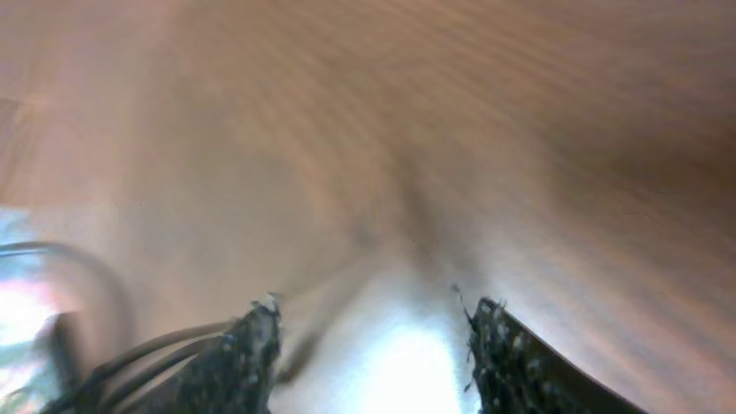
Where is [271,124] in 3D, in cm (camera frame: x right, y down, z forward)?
(-6.6, -5.8, 26.8)

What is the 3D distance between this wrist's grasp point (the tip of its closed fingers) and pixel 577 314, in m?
0.10

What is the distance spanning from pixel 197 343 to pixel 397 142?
252 millimetres

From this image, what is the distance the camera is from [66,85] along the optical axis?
0.61 meters

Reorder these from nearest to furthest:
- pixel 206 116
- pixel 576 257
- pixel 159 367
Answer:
pixel 576 257, pixel 206 116, pixel 159 367

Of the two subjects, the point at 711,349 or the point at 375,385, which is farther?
the point at 375,385

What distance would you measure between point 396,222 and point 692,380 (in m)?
0.13

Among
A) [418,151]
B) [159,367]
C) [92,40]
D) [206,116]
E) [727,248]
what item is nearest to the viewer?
[727,248]

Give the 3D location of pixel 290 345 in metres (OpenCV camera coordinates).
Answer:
(-0.049, 0.093, 0.246)

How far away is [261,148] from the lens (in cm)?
27.4

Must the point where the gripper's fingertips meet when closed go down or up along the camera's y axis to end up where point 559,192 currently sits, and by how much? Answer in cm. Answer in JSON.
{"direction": "up", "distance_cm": 4.0}

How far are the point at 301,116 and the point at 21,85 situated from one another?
65.7 cm

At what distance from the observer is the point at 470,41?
0.579ft

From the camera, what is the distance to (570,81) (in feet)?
0.49

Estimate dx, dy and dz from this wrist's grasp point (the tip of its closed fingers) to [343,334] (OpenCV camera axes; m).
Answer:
(-0.012, 0.040, 0.123)

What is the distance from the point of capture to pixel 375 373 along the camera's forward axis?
0.663 feet

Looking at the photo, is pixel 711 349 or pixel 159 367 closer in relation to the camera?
pixel 711 349

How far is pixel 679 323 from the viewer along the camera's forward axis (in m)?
0.12

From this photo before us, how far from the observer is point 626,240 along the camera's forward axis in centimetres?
13.6

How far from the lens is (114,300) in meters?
0.44

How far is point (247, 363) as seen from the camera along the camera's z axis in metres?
0.09

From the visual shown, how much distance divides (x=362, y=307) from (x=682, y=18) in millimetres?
184

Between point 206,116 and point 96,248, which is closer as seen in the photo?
point 206,116

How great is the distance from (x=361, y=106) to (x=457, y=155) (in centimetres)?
6.8

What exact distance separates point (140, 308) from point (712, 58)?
1.559ft

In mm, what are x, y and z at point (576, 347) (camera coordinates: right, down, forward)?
(82, 55, 143)

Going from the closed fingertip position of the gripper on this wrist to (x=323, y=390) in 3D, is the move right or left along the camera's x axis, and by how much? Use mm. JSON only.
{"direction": "left", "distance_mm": 24}
